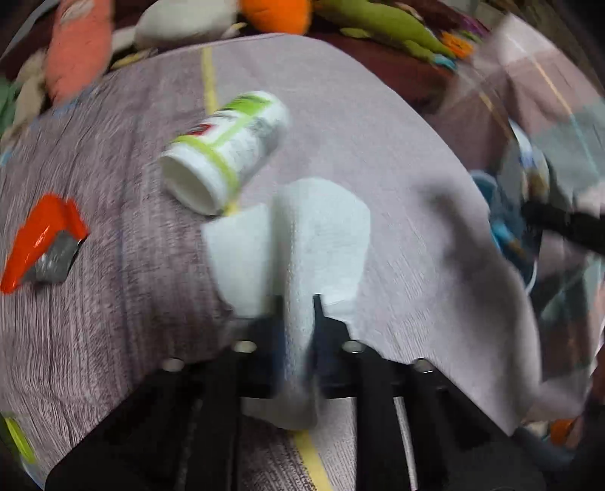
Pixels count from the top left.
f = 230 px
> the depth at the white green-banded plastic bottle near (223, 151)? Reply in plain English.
Roughly 114 millimeters.
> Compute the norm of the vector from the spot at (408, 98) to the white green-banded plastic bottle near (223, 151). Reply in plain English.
Somewhere around 603 millimeters.
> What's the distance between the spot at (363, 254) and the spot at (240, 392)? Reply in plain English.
110 millimeters or so.
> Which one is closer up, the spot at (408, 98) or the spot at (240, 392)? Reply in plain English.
The spot at (240, 392), it seems.
